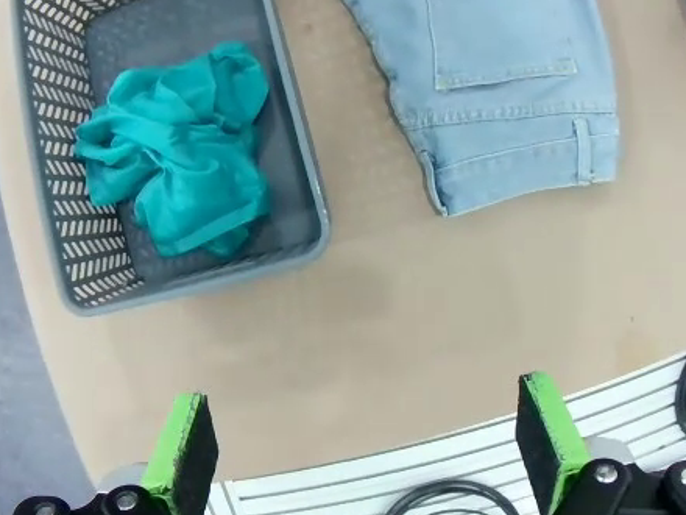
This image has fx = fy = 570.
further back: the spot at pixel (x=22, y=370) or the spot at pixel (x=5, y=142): spot at pixel (x=22, y=370)
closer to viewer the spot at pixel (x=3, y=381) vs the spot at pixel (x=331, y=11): spot at pixel (x=331, y=11)
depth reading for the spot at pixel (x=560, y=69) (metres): 0.460
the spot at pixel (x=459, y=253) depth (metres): 0.510
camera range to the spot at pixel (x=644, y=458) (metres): 0.658
